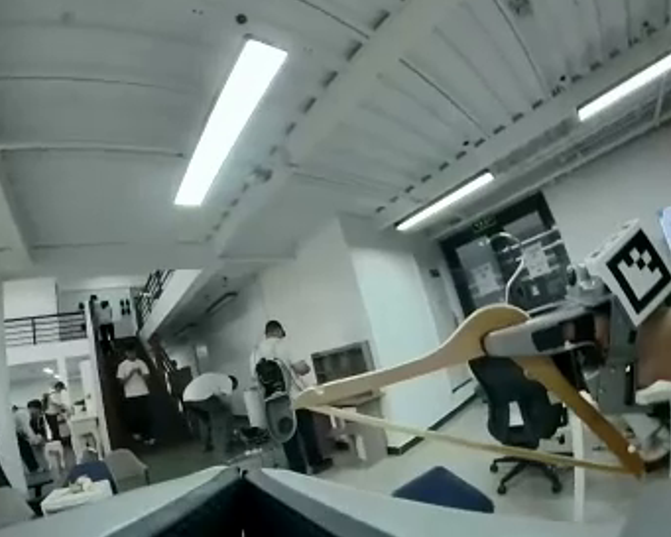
Q: Find the depth of the point at (254, 201).
A: 260 centimetres
Q: Can you tell me whether the point at (294, 103) or the point at (471, 374) is closer to the camera?
A: the point at (294, 103)
Q: When you look at this picture and think about how far things are from the camera, which would you say is nearer, the point at (294, 242) or the point at (416, 398)?
A: the point at (416, 398)
Q: The point at (268, 299) closer than the point at (162, 146)? True or false?
A: false
